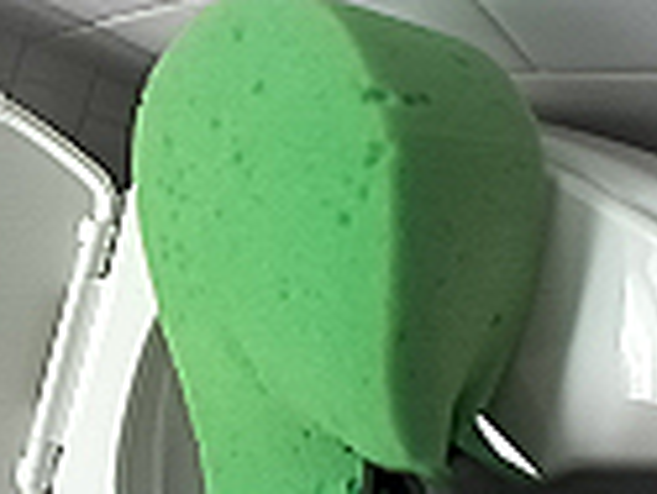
What's the camera's distance to pixel (70, 333)? No need to be exact.
34 centimetres.
From where this photo was taken, how far away is pixel (65, 249)? No need to be exact.
35 centimetres.
Is the separation between pixel (18, 307) and the camera under 67 centimetres?
Yes.
In this picture, how far from the camera is pixel (55, 202)? No need to be exact.
34 centimetres.
What's the depth of pixel (134, 328) in this frame? No need to be exact.
32 centimetres.
distance from camera to pixel (102, 212)? No need to be exact.
36 centimetres.
In the actual world, pixel (18, 307) is how far from pixel (134, 328)? No need to be exact.
10 centimetres.
I want to know how far pixel (70, 365) is from the camera. No need to be exact.
34 centimetres.
